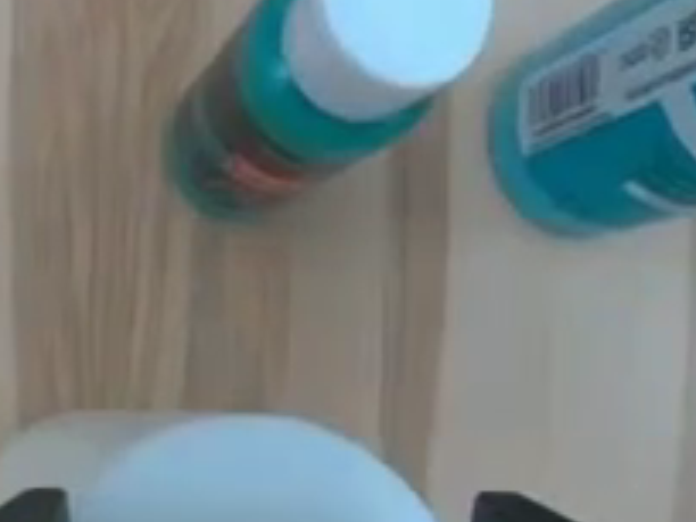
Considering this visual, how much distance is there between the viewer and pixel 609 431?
28.5 cm

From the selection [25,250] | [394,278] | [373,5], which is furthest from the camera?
[394,278]

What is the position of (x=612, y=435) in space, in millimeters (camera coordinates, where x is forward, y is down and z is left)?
(285, 44, -65)

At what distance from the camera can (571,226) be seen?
0.905 feet

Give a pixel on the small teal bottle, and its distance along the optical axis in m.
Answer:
(325,59), 0.167 m

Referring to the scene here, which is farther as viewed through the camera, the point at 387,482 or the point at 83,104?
the point at 83,104

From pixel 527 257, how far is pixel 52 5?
0.421ft

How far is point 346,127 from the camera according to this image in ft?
0.593

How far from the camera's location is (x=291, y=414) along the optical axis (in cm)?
25.5

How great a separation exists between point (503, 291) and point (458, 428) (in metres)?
0.035

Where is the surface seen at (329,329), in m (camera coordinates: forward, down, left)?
(0.261, 0.016, 0.005)

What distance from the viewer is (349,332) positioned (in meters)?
0.263

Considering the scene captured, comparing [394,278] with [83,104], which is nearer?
[83,104]

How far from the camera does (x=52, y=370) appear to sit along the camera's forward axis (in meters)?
0.237

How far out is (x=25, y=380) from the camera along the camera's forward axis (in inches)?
9.22

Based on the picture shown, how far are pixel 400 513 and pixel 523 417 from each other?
161 mm

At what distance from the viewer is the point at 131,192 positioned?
24.7cm

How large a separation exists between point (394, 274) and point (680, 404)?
84 millimetres
